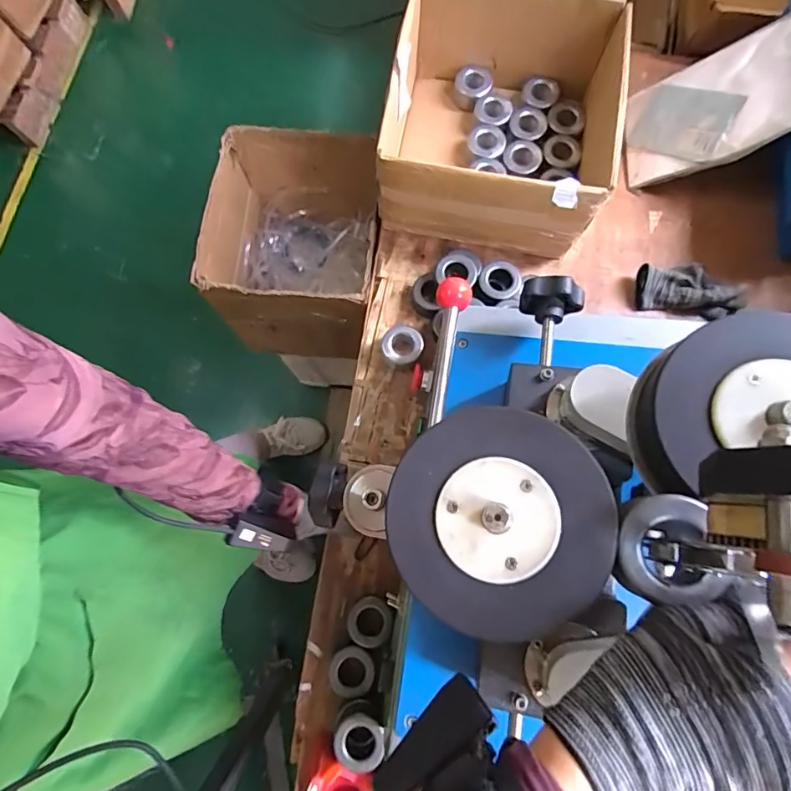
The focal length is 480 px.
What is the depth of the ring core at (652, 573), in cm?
26.3
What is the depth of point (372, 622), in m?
0.618
